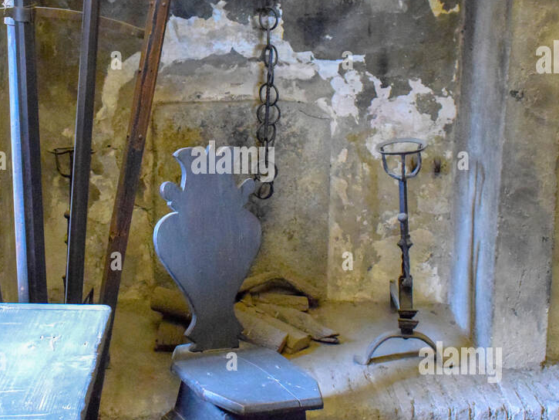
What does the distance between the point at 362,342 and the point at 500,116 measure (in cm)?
109

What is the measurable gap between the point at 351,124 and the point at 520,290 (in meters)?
1.03

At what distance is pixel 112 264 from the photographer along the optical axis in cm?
289

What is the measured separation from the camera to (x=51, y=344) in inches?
85.3

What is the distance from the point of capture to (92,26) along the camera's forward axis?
2.71 meters

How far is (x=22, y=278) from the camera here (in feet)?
9.08

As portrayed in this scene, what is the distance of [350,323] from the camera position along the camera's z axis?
4.01 m

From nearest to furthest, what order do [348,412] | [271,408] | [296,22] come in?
[271,408] < [348,412] < [296,22]

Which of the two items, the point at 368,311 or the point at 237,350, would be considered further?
the point at 368,311

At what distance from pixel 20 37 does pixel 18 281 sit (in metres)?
0.75

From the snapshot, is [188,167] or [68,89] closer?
[188,167]

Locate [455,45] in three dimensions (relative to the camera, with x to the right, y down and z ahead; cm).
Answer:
(77, -73, 401)

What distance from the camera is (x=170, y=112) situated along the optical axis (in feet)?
13.0

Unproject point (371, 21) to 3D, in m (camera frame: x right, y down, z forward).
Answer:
(0.40, -0.82, 3.95)

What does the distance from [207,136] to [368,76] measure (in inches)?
30.0

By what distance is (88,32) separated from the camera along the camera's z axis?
2705mm

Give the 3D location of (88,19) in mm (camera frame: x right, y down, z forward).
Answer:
(-581, -578, 2706)

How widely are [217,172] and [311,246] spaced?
3.94 ft

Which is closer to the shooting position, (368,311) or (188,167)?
(188,167)

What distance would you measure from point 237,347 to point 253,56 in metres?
1.37

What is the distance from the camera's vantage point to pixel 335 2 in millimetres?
3914

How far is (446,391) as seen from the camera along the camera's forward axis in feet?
11.5

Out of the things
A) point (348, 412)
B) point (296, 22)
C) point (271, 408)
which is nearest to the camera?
point (271, 408)
